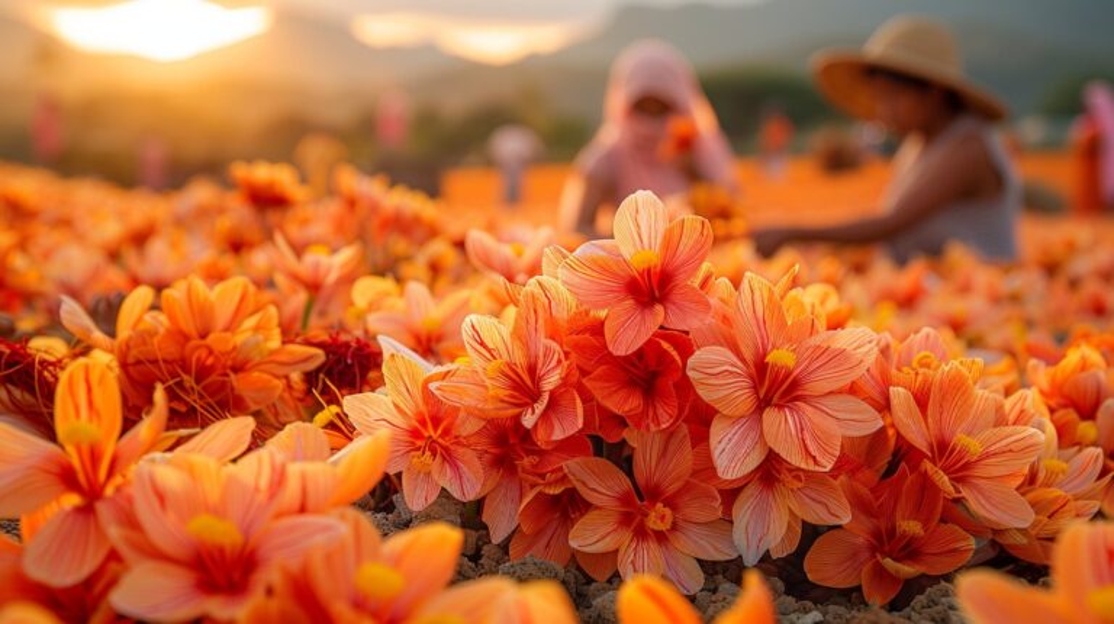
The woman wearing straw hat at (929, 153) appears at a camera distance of 3.05 meters.
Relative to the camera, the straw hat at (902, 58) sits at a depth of 2.97 meters.
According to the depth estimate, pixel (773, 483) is 1.48 meters from the camera.
